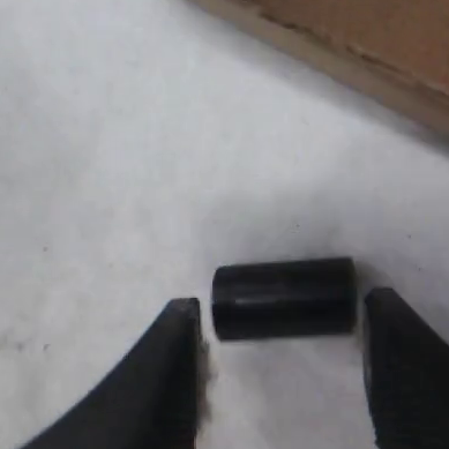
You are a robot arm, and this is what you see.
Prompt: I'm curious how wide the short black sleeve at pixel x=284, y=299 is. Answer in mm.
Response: My estimate is 17 millimetres.

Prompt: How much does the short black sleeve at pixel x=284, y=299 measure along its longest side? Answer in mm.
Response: Somewhere around 33 millimetres.

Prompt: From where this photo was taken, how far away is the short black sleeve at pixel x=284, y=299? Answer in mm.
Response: Depth: 126 millimetres.

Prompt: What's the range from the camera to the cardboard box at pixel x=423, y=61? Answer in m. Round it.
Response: That's 0.13 metres.

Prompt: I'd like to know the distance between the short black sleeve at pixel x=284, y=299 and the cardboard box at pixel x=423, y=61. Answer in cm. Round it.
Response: I'd say 6 centimetres.

